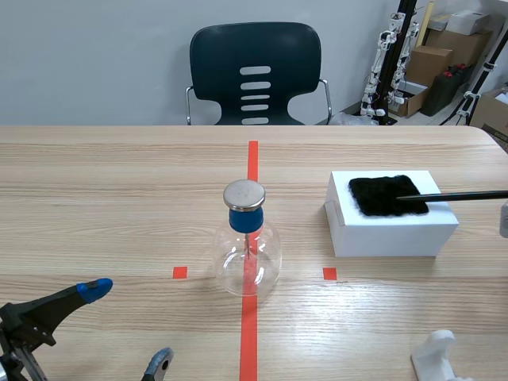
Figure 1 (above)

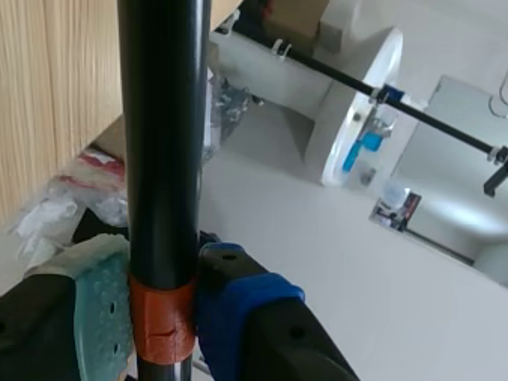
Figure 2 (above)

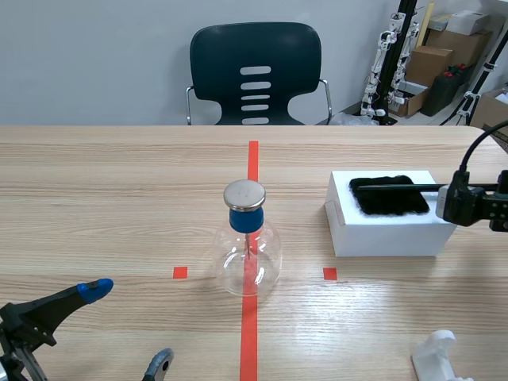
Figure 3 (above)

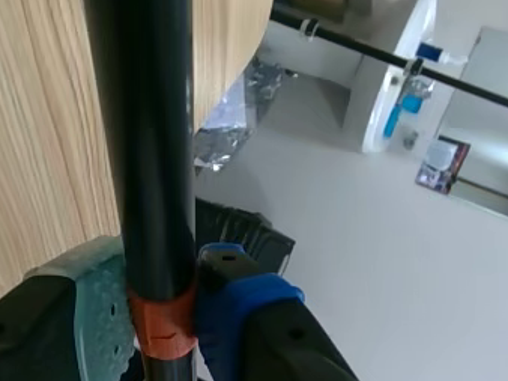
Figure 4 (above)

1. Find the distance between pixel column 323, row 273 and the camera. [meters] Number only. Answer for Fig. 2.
2.22
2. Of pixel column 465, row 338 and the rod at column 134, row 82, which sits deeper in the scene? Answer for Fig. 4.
pixel column 465, row 338
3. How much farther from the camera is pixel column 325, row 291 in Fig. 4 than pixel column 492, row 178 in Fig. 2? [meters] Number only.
0.93
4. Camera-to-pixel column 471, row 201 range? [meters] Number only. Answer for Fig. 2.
2.18
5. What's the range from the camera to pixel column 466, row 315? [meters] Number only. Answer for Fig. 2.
2.12
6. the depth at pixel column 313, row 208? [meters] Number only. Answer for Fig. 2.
2.26
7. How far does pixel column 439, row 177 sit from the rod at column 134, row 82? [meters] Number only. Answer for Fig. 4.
2.20
